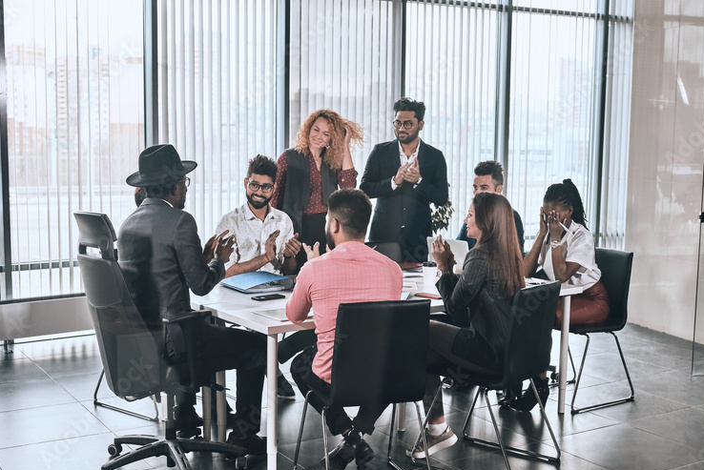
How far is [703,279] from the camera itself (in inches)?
236

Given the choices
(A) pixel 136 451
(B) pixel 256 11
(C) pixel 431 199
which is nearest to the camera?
(A) pixel 136 451

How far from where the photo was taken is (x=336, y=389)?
3.44 metres

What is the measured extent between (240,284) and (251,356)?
1.77 feet

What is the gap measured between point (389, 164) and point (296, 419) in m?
2.01

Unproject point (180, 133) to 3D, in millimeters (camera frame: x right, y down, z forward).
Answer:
(-1372, -810, 6681)

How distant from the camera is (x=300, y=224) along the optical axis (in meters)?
5.55

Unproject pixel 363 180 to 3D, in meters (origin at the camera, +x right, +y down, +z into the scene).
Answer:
(0.08, -0.38, 5.91)

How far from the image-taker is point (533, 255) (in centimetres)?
509

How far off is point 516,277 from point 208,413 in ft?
5.50

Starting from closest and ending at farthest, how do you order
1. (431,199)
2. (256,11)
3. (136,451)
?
(136,451) → (431,199) → (256,11)

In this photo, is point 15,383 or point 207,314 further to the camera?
point 15,383

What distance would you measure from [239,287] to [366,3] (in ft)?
12.6

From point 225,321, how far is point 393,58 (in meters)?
3.81

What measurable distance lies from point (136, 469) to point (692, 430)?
120 inches

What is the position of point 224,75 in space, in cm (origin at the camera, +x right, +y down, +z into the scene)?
(-104, -129, 680)

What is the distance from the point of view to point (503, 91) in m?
8.13

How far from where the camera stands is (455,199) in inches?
312

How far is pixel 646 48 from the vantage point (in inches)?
290

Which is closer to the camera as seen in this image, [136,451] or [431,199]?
[136,451]

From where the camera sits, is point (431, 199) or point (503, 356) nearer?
point (503, 356)

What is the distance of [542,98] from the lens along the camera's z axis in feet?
27.5

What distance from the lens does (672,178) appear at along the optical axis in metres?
7.11
